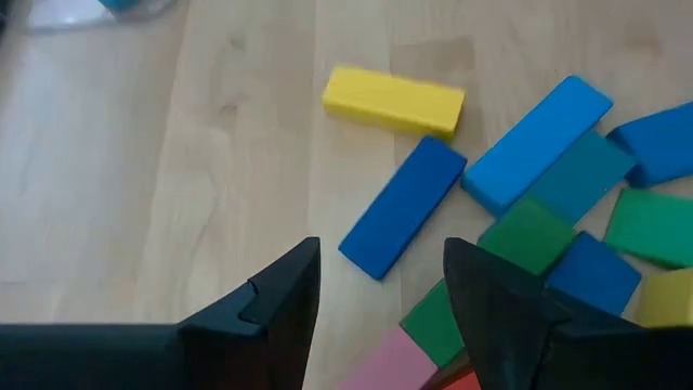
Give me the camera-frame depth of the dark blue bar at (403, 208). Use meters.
0.165 m

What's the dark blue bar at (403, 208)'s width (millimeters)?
25 mm

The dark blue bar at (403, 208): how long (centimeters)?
7.2 cm

